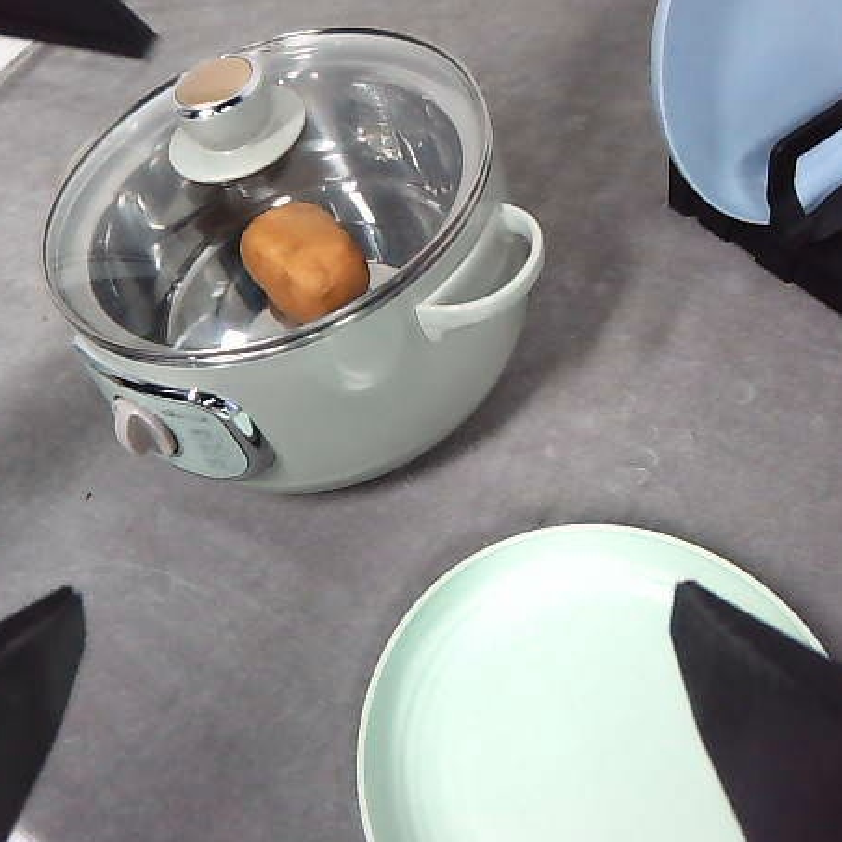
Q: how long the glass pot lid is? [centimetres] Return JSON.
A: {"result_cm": 24.0}
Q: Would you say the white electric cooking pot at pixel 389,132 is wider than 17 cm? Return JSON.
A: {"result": true}
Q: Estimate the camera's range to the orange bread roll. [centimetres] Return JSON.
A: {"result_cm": 44.8}
